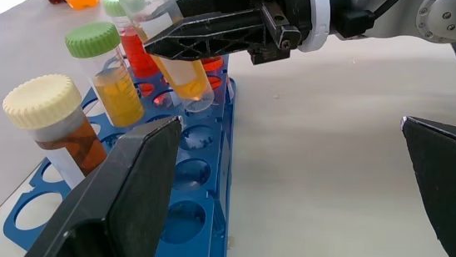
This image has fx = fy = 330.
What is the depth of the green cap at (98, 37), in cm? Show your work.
Physical size ~ 3.3 cm
Edge pixels: (68, 48), (117, 31)
Apparent size = sqrt((117 - 68)**2 + (48 - 31)**2) = 52 px
Distance from the camera = focal length * physical size / apparent size = 330 * 3.3 / 52 = 20.9 cm
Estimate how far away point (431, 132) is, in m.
0.088
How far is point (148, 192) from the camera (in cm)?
7.4
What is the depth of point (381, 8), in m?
0.220
